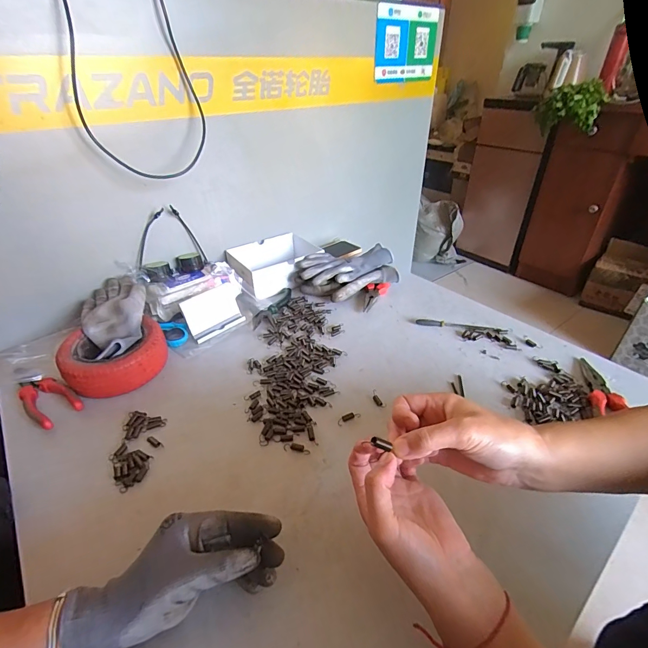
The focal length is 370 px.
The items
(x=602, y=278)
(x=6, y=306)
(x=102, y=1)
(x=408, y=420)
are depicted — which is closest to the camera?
(x=408, y=420)

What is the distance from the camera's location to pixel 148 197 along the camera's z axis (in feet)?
2.101

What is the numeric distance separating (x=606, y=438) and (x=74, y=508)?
544 millimetres

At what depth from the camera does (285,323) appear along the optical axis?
0.702m

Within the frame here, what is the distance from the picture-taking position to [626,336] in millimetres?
1123

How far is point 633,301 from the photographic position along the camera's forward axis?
130.5 cm

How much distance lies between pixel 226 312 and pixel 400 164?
26.35 inches

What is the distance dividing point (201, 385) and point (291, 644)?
0.353m

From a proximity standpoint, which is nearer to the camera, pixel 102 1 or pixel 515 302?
pixel 102 1

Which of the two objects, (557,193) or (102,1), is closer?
(102,1)

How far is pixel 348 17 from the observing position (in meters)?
0.711

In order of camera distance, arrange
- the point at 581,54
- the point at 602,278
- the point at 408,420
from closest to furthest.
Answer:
the point at 408,420, the point at 581,54, the point at 602,278

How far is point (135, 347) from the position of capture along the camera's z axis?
55.7 cm

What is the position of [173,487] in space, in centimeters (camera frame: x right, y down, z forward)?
(-17.9, 19.5, 43.7)

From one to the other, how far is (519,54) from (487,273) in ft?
2.808

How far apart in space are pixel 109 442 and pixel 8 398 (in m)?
0.193

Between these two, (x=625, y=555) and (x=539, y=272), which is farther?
(x=539, y=272)

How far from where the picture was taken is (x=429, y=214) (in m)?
1.688

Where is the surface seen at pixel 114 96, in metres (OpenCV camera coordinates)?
(-0.315, -0.342, 0.550)

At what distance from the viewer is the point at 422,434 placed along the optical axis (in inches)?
11.53

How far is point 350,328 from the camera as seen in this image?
69.7cm

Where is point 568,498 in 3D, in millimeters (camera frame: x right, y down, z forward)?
(282, 201, 423)

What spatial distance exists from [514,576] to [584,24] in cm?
165.4
